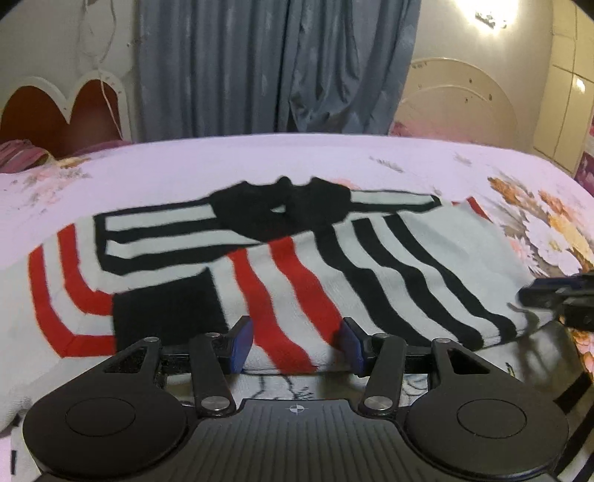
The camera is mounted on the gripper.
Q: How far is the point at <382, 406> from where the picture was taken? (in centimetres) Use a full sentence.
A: From where the picture was taken, the point at <382, 406> is about 6.1 centimetres away.
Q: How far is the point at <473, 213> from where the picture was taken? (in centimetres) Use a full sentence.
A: From where the picture was taken, the point at <473, 213> is about 28.4 centimetres away.
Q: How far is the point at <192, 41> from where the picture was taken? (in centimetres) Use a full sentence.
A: From where the picture was taken, the point at <192, 41> is about 98.0 centimetres away.
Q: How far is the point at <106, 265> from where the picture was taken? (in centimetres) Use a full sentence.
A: From where the picture was taken, the point at <106, 265> is about 19.2 centimetres away.
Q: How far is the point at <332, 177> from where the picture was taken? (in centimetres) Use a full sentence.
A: From where the picture was taken, the point at <332, 177> is about 34.1 centimetres away.
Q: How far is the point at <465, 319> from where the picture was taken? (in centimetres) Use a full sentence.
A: From where the picture was taken, the point at <465, 319> is about 17.6 centimetres away.
